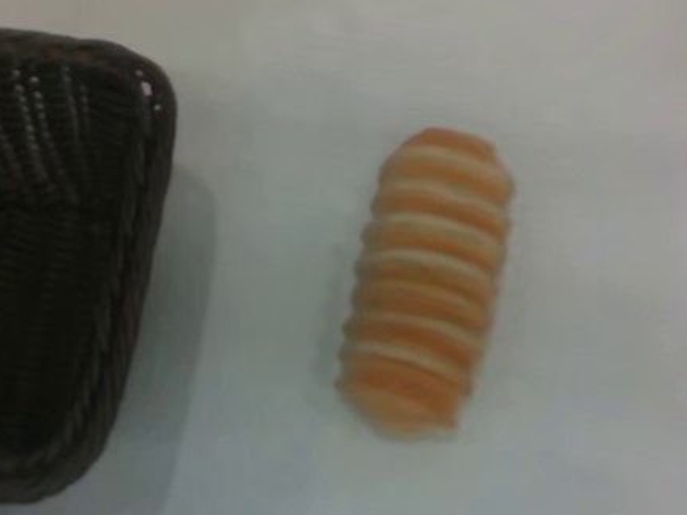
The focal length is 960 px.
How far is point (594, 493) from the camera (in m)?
0.414
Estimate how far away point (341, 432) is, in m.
0.435
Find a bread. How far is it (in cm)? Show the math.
Location: (435, 237)
Endpoints: (357, 268), (495, 297)
Apparent size = √((495 − 357)² + (297 − 268)²) = 141 px
Actual size ≈ 6.1 cm
Depth = focal length × actual size ÷ apparent size = 960 × 6.1 ÷ 141 = 41.5 cm
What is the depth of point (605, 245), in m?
0.457
